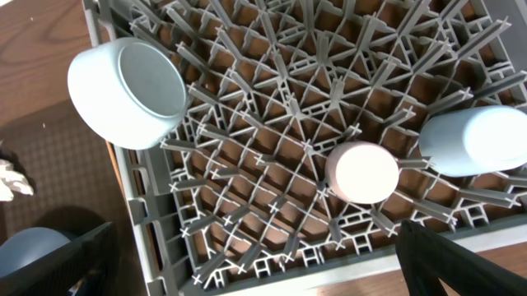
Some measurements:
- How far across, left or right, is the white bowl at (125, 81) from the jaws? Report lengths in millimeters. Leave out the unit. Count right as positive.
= -123
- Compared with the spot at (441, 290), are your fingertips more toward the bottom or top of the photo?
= top
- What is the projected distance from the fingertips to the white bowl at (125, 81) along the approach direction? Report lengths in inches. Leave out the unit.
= 7
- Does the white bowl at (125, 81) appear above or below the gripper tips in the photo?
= above
